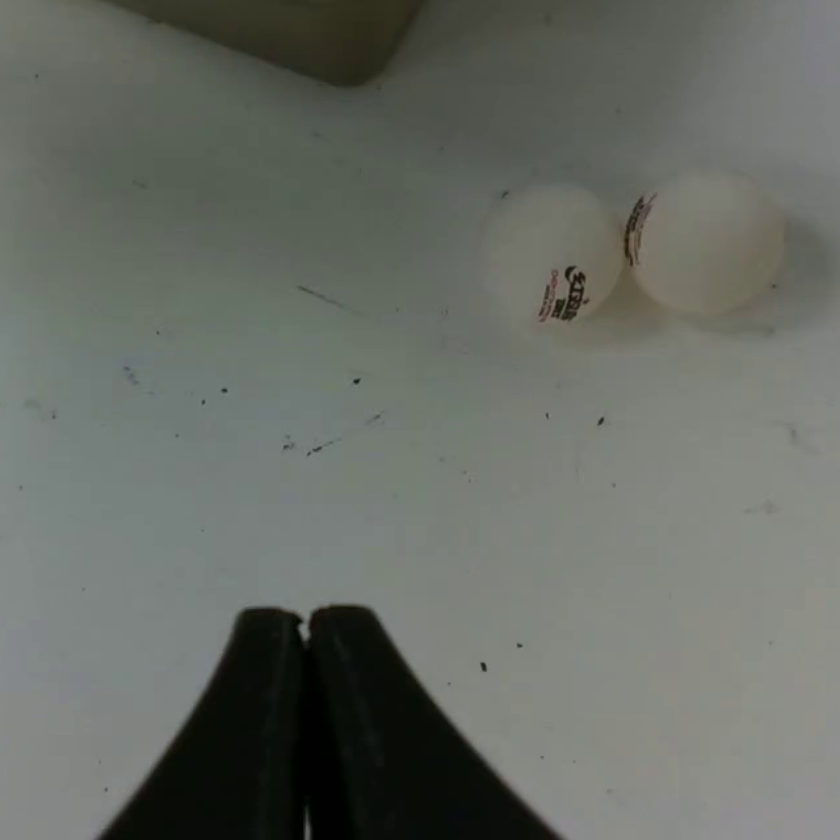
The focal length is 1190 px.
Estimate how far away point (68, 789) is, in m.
0.324
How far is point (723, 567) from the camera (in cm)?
31.9
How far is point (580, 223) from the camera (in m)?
0.318
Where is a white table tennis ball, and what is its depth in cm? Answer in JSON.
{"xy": [706, 225], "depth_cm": 31.3}
